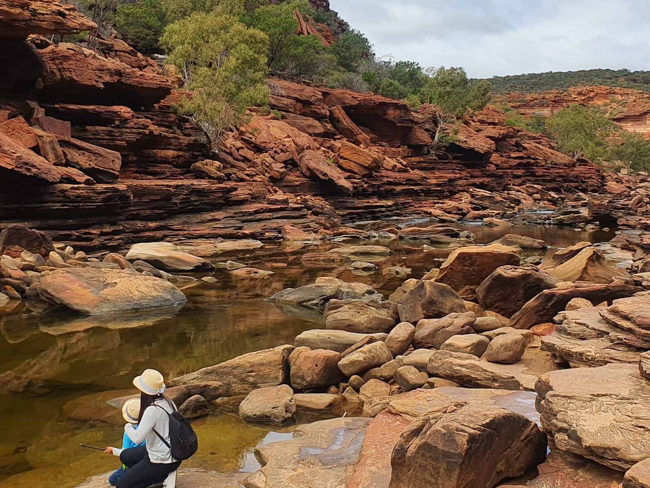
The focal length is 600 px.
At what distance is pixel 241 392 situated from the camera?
929 cm

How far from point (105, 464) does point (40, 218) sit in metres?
17.5

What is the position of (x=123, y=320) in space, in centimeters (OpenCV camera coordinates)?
(-471, 175, 1397)

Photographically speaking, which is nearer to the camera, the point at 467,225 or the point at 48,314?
the point at 48,314

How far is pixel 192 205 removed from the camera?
91.9 ft

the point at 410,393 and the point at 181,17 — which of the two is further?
the point at 181,17

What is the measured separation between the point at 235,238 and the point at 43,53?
12.4 m

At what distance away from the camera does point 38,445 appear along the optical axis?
7267 mm

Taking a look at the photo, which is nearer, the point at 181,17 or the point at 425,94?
the point at 181,17

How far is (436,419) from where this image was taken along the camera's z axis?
520 cm

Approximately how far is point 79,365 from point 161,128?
2243cm

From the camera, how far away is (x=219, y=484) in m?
6.18

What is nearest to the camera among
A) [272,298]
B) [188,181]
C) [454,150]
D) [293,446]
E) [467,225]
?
[293,446]

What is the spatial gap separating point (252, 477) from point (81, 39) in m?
37.0

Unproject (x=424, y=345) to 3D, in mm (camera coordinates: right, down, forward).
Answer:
(1688, 1707, 10552)

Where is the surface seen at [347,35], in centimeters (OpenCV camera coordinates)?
(275, -2548, 7127)

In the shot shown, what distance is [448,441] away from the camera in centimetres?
472

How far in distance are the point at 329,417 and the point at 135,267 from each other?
12.0 m

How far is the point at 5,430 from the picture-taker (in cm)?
771

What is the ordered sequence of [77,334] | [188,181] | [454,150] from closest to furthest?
[77,334] → [188,181] → [454,150]

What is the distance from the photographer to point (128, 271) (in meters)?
16.6

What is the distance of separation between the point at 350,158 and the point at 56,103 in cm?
2313

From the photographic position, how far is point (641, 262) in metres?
17.9
